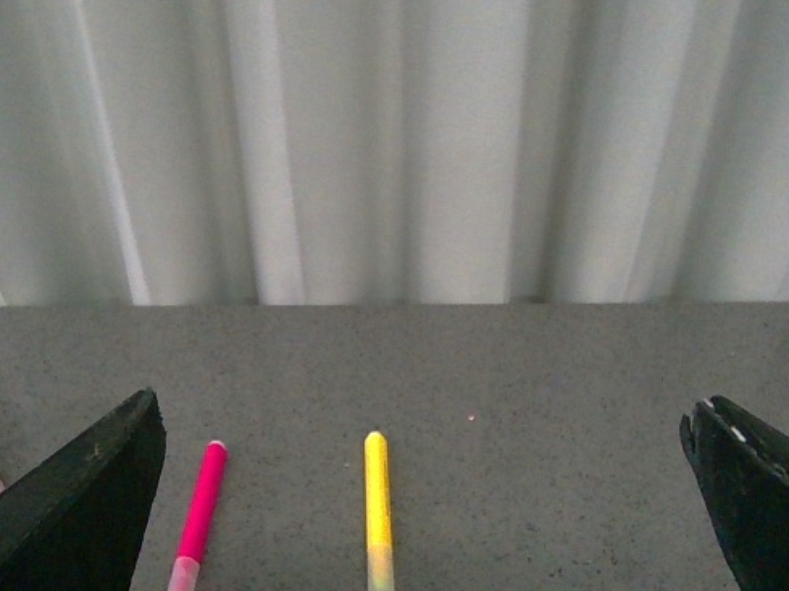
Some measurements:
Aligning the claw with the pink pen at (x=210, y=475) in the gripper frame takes 4.5 inches left and 10.7 inches down.
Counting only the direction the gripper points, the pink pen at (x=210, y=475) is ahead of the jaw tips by 9.2 inches.
